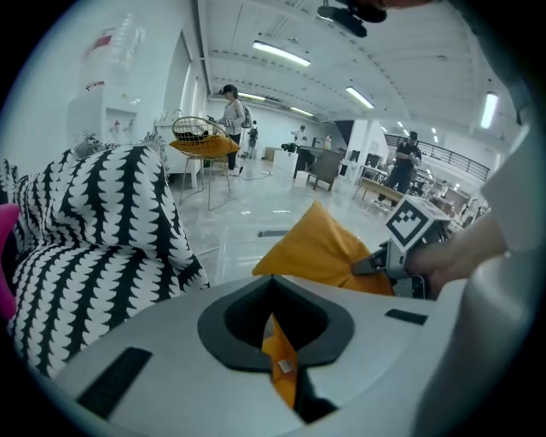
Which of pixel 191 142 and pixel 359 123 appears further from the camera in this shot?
pixel 359 123

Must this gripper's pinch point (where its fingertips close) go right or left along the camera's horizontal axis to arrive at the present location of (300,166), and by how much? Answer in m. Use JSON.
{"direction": "right", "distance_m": 0.543}

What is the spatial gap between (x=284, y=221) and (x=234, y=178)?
138.9 centimetres

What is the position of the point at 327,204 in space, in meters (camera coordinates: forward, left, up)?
(1.745, -0.730, 0.137)

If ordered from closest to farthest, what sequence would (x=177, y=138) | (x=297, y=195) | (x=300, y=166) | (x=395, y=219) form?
(x=395, y=219) → (x=177, y=138) → (x=297, y=195) → (x=300, y=166)

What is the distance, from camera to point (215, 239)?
2.552 feet

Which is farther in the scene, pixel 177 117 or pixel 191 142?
pixel 177 117

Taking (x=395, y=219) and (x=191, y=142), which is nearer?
(x=395, y=219)

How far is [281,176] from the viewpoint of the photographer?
9.387 feet

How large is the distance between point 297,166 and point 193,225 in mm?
2456

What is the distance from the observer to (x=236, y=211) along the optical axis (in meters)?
1.142

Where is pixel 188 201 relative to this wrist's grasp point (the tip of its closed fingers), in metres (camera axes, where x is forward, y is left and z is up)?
(1.020, 0.867, 0.174)

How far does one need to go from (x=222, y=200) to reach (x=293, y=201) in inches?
32.56

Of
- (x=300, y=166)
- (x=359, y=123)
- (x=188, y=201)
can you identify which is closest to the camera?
(x=188, y=201)

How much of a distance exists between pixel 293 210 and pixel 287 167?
2797 millimetres

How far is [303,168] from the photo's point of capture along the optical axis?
266.9 cm

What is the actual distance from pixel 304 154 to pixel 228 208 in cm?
208.9

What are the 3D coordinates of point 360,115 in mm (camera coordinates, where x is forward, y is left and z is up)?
(3668, -3243, 3761)

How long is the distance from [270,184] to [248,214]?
3.595ft

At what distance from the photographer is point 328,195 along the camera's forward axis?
2184 millimetres

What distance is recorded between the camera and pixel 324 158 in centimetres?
212.6

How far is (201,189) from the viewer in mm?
1470

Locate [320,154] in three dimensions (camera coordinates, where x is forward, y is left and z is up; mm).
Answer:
(2133, -807, 1064)

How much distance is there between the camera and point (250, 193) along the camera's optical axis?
159.1cm

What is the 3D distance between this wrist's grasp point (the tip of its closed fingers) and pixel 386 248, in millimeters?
185

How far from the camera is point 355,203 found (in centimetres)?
207.1
